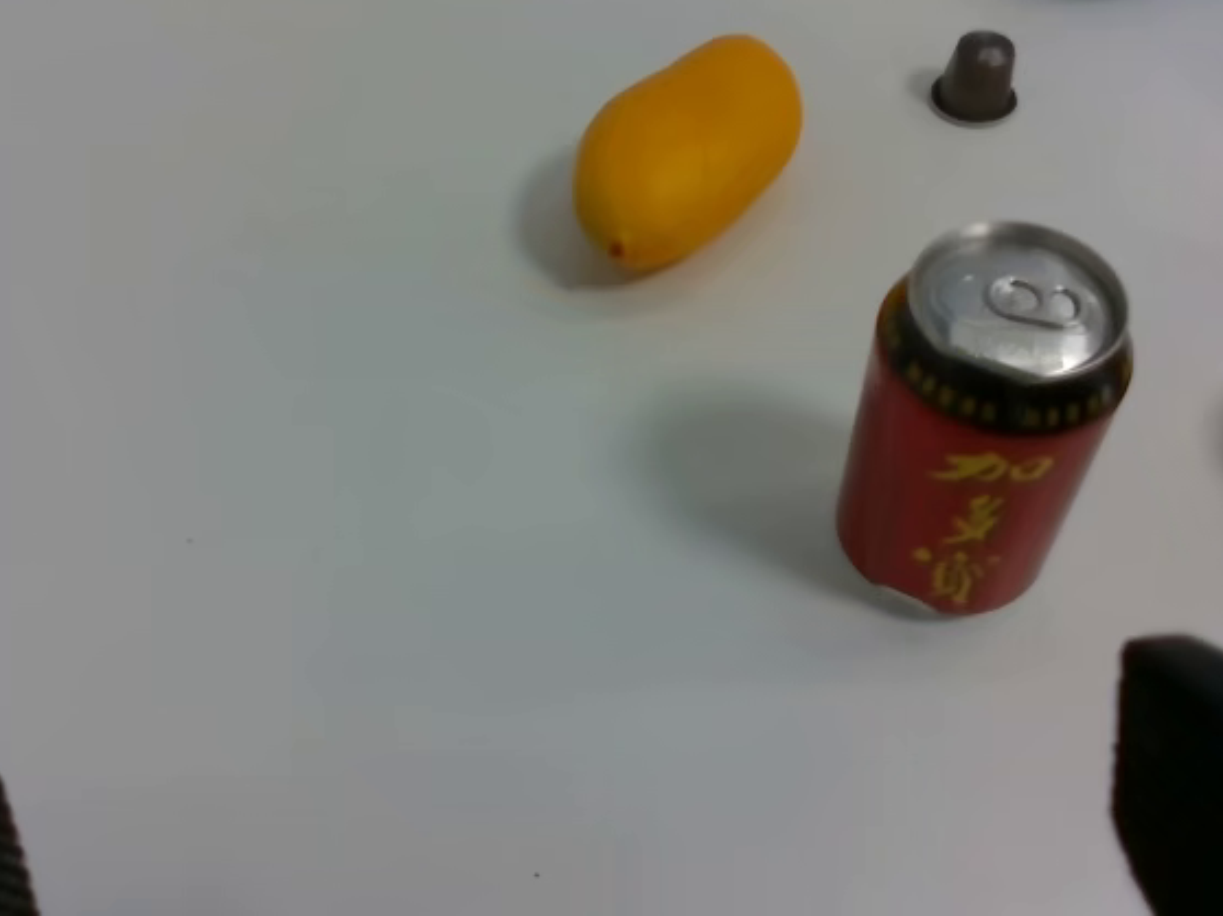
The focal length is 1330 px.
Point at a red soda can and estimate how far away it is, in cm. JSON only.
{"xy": [987, 424], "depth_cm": 33.5}
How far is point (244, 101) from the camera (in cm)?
57.9
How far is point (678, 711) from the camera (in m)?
0.395
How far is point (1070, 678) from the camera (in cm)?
40.0
